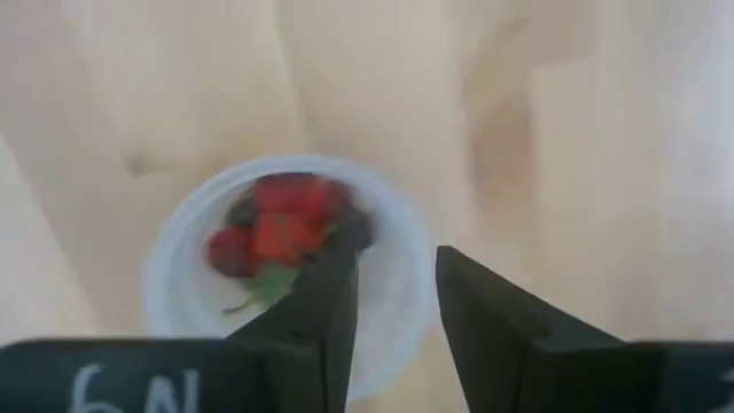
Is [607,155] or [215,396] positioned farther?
[607,155]

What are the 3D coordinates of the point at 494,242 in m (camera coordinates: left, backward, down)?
(-0.085, -0.245, 0.024)

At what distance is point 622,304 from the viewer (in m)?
0.28

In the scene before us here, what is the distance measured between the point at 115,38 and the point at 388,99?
13.8 cm

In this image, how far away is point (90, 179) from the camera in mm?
189

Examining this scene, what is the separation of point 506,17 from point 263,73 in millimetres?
140

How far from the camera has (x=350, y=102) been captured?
0.21 m

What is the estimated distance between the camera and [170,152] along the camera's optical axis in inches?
7.63

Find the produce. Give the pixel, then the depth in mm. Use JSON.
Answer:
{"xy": [281, 224], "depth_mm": 191}

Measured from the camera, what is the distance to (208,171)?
20.0 cm

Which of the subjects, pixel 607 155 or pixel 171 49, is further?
pixel 607 155

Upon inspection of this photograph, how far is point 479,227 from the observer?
0.24 m

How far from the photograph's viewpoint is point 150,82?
18.4 cm

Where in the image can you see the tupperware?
(172,270)

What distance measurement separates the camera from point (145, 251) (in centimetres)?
20.3

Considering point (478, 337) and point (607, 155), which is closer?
point (478, 337)

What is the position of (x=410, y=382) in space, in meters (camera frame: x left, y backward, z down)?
(-0.031, -0.262, 0.124)

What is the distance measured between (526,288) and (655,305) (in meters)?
0.12

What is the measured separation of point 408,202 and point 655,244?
196mm
